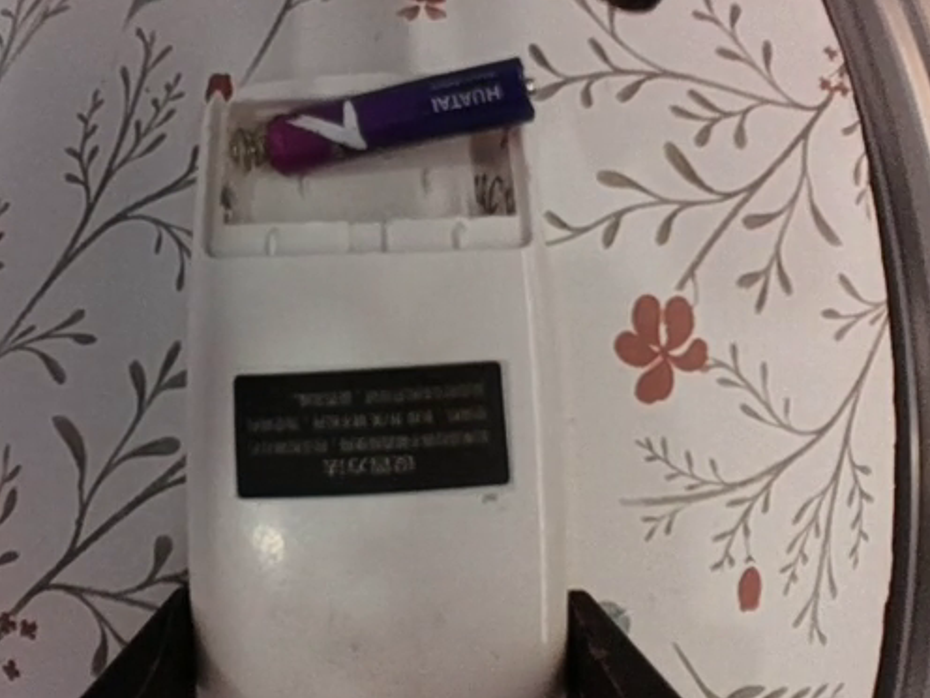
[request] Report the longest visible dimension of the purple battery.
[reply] About 4.3 centimeters.
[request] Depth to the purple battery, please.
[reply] About 9.6 centimeters.
